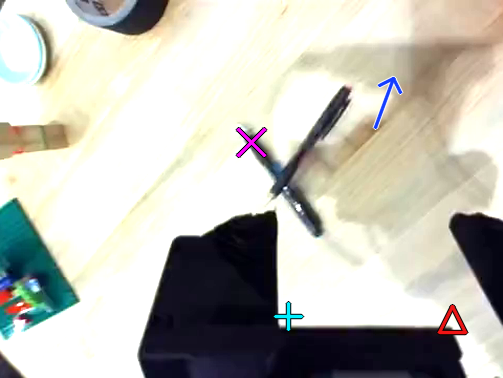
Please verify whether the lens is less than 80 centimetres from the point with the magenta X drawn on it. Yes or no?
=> yes
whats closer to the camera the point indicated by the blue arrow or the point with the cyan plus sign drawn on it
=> point indicated by the blue arrow
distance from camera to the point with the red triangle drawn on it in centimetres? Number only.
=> 37.7
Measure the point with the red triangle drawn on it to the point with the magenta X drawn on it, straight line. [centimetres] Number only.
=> 27.6
